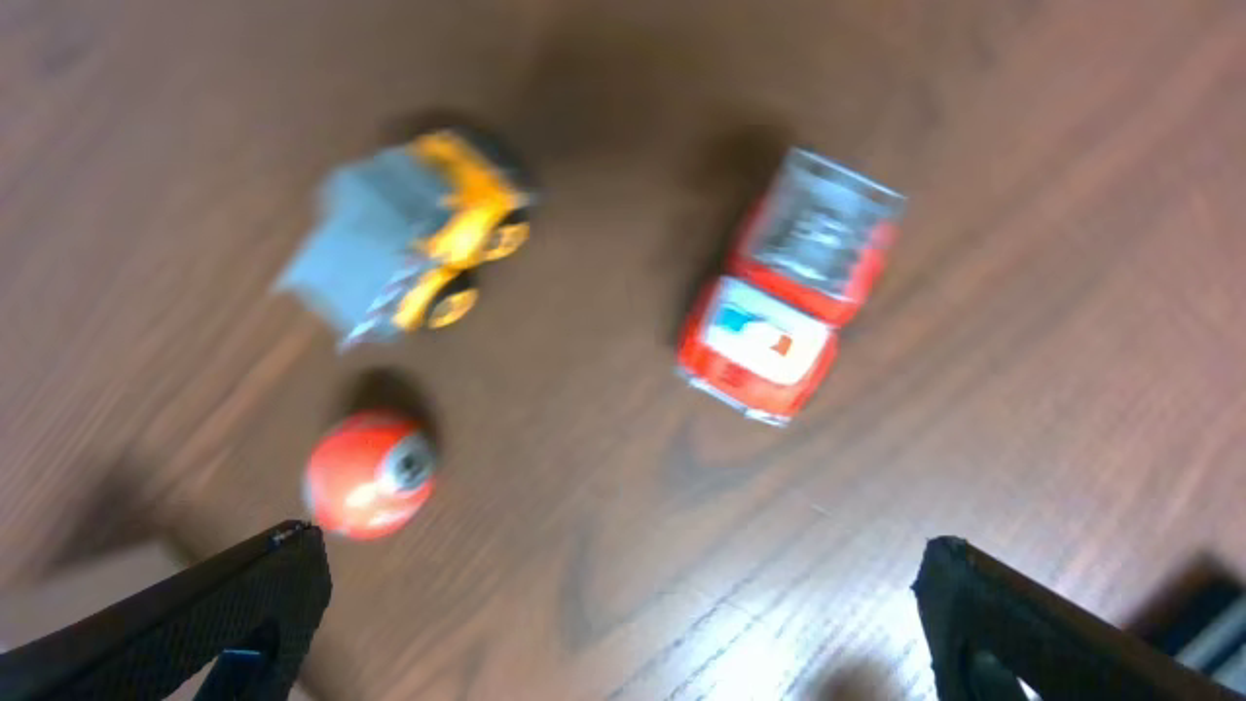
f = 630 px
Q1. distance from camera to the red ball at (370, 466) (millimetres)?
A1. 285

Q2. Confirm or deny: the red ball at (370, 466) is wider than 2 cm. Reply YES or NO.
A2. YES

